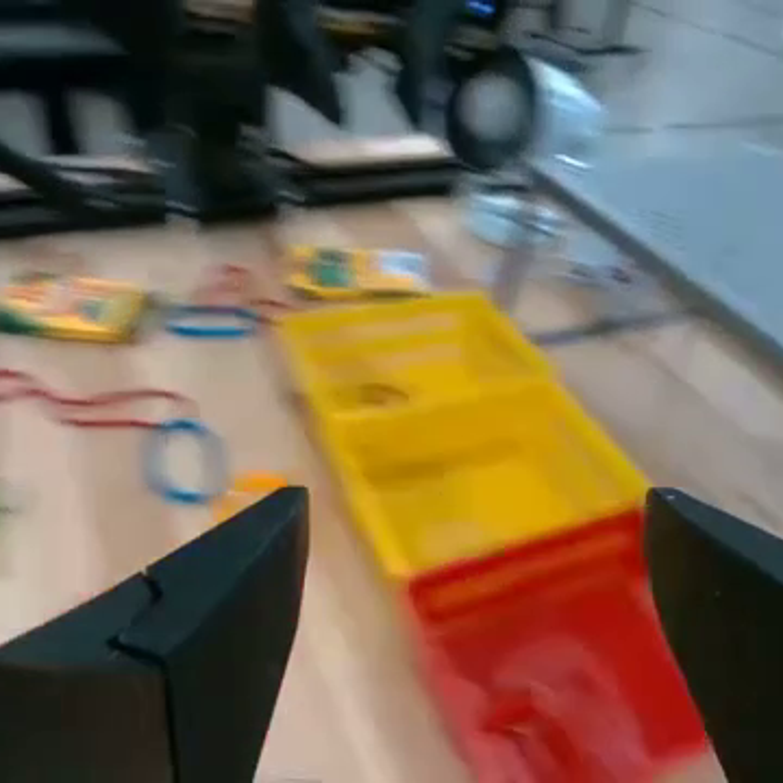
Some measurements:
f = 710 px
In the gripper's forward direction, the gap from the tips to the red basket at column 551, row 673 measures 7 inches.
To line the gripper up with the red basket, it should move 2 inches right and 8 inches down.
